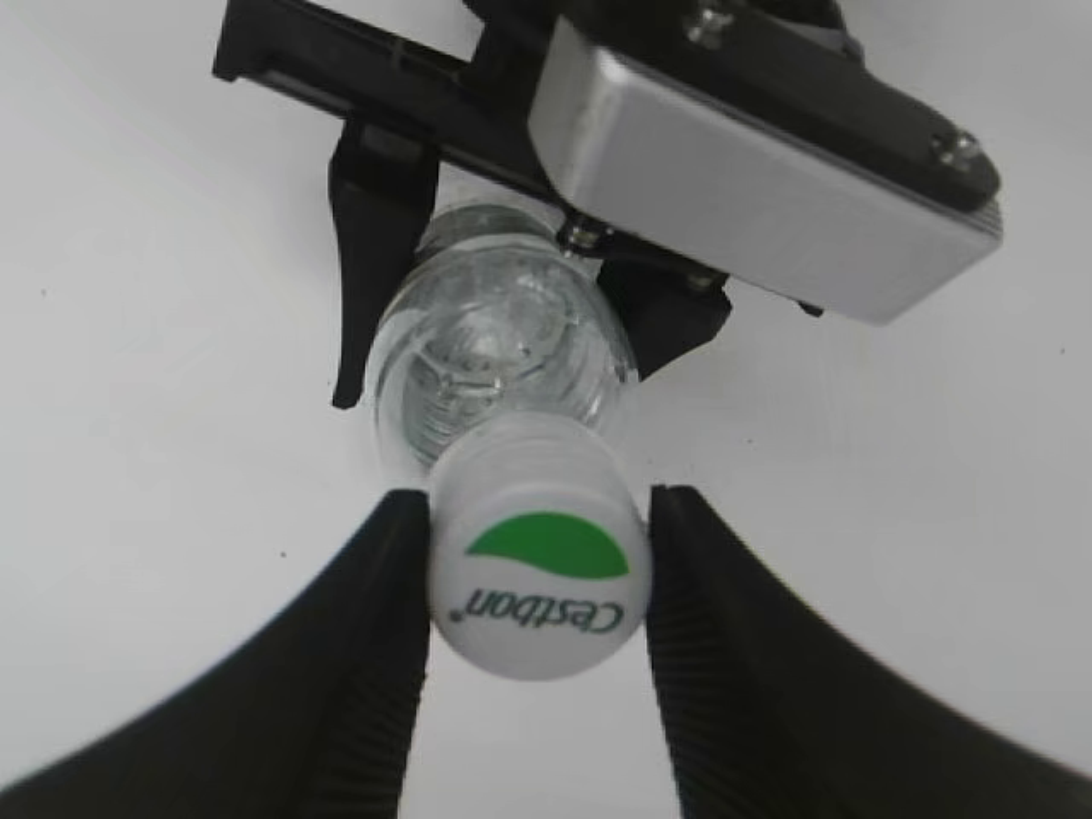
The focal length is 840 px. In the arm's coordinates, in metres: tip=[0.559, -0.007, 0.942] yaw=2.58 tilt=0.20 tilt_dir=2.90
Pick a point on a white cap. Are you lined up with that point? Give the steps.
White cap: pixel (540, 565)
Spot straight below the gripper: (542, 553)
Error right in the picture ≈ -0.002 m
Error up in the picture ≈ 0.006 m
Picture right, in the arm's axes = (cos(yaw), sin(yaw)) = (cos(2.58), sin(2.58)) = (-0.846, 0.533)
Picture up, in the arm's axes = (-sin(yaw), cos(yaw)) = (-0.533, -0.846)
Move = error right × picture right + error up × picture up = -0.002 × (-0.846, 0.533) + 0.006 × (-0.533, -0.846) = (-0.002, -0.006) m
Goal = tip + move = (0.559, -0.007) + (-0.002, -0.006) = (0.557, -0.013) m
Length of the move = √((-0.002)² + (-0.006)²) = 0.006 m
Lined up (within 0.02 m)? 0.006 < 0.02, so yes
